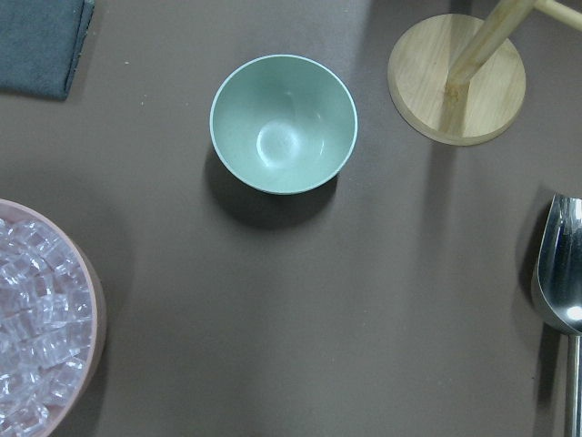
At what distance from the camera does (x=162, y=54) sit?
450 millimetres

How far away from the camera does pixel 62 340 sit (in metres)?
0.330

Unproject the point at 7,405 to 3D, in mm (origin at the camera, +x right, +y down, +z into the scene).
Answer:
(-219, 145, 321)

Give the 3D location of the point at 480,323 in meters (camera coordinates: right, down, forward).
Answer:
(0.183, 0.103, 0.409)

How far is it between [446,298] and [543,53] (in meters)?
0.301

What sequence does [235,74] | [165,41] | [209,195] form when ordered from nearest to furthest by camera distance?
[235,74] → [209,195] → [165,41]

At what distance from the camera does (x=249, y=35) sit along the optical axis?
459 millimetres

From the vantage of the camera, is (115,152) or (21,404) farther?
(115,152)

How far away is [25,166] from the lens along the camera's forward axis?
42.0cm

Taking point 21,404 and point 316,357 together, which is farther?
point 316,357

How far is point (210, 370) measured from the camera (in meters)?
0.389

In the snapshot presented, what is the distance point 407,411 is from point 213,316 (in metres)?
0.202

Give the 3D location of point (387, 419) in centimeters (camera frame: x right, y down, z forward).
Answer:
(8.8, 18.6, 38.8)

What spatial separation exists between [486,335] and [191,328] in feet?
0.928

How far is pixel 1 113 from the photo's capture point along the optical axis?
429mm

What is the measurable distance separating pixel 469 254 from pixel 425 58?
0.213 metres

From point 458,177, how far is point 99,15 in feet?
1.387

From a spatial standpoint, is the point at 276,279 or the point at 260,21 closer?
the point at 276,279

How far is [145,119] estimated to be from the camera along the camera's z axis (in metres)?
0.435

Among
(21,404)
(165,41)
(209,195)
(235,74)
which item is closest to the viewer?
(21,404)

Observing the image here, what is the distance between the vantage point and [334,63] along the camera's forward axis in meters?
0.458

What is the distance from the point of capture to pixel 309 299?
0.406 metres

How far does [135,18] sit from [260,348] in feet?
1.223
